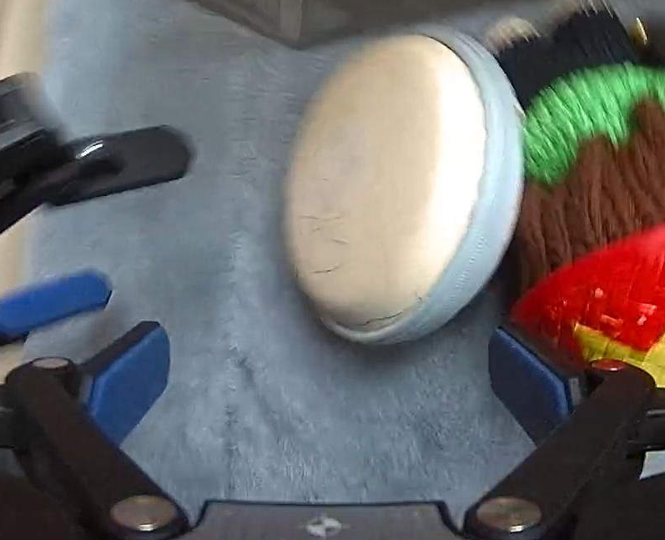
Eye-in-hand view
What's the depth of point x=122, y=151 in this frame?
156 millimetres
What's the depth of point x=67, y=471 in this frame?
67 millimetres
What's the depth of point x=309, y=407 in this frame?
250 millimetres
